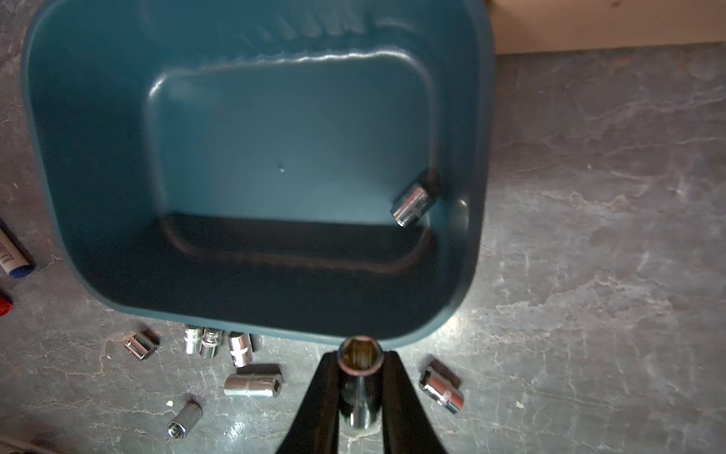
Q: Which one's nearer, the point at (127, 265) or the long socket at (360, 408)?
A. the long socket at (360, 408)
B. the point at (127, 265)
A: A
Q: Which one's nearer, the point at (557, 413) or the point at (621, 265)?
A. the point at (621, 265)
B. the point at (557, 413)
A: A
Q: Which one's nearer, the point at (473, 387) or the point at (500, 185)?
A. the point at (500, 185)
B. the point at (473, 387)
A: A
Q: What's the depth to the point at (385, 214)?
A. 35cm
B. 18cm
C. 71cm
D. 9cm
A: B
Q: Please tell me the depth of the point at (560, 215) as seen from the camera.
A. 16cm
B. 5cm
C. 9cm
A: A
